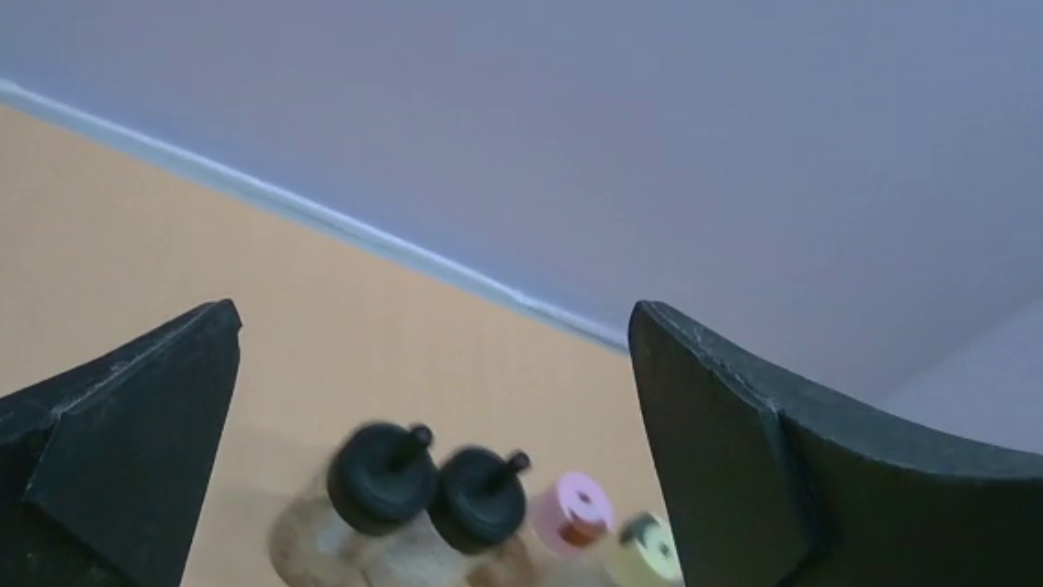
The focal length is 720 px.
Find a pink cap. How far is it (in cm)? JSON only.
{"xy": [572, 514], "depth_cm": 46.4}
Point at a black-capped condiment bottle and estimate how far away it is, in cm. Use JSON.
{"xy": [376, 483], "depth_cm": 39.7}
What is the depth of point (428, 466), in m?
0.423
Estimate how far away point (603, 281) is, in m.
0.813
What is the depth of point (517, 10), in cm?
59.3
